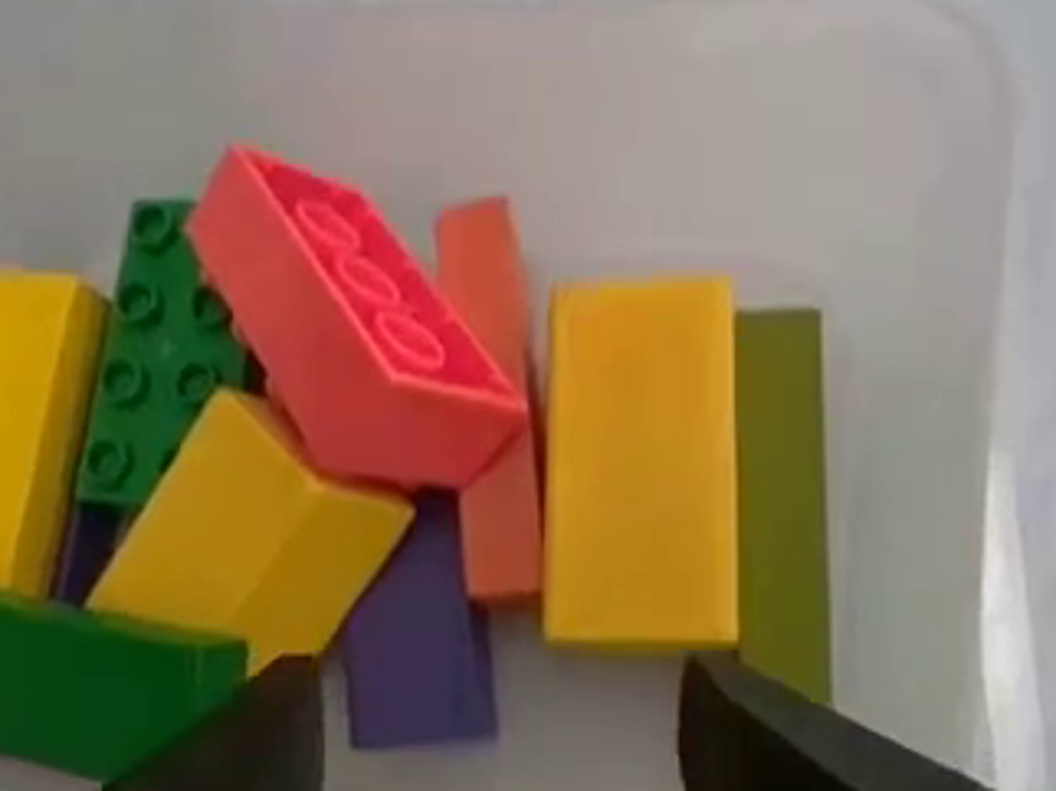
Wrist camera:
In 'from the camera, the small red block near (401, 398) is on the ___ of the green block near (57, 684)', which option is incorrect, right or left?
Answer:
left
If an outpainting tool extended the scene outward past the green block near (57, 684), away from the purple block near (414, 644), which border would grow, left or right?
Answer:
left
